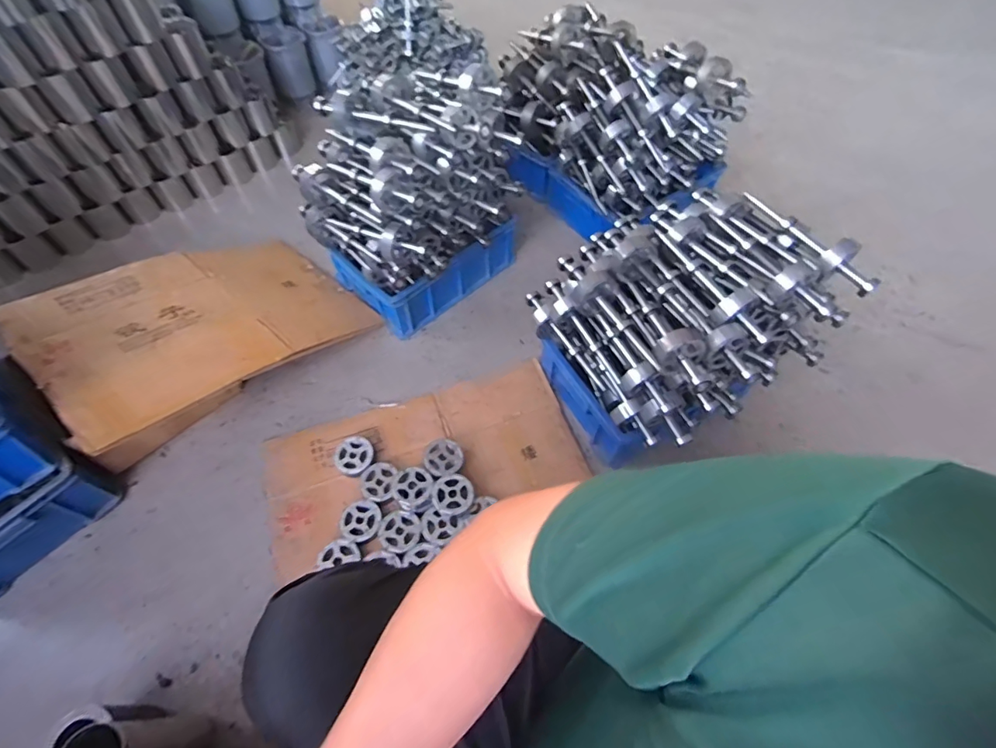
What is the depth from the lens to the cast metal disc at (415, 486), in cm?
93.3
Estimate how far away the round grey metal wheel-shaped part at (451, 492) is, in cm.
91.5
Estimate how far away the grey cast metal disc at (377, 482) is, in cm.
95.4
